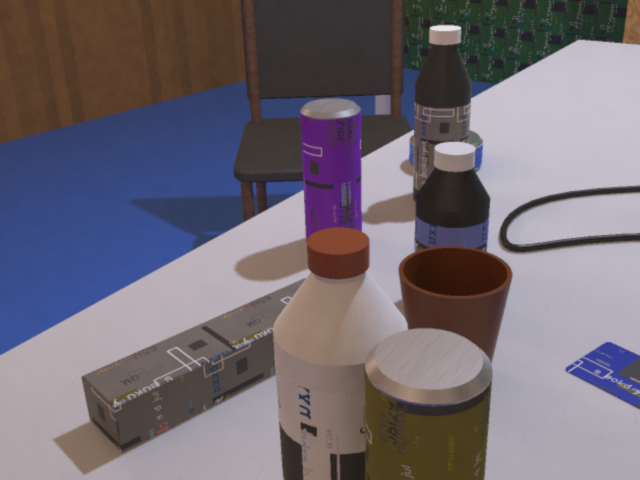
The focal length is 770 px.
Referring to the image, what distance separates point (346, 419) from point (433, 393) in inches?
3.23

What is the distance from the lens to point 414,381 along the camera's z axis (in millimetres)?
307

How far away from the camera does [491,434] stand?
47.9cm

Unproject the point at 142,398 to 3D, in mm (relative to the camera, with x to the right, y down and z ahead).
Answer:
(-108, 97, 471)

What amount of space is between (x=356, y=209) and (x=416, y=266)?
186 millimetres

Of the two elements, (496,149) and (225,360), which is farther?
(496,149)

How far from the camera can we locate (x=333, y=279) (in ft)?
1.19

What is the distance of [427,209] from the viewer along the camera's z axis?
576 millimetres

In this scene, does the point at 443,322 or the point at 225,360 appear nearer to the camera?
the point at 443,322

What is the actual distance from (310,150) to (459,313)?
0.834 feet

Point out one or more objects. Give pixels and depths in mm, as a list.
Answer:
- cup (456, 280): 534 mm
- box (185, 372): 488 mm

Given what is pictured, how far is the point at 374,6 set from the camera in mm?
1979

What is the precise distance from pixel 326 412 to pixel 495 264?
0.19 meters

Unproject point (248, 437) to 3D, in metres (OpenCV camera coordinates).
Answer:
(-0.045, 0.124, 0.484)

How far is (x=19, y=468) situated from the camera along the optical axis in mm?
465

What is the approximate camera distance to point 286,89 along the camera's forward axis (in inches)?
81.48

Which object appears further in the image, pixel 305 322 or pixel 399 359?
pixel 305 322

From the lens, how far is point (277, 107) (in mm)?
3898
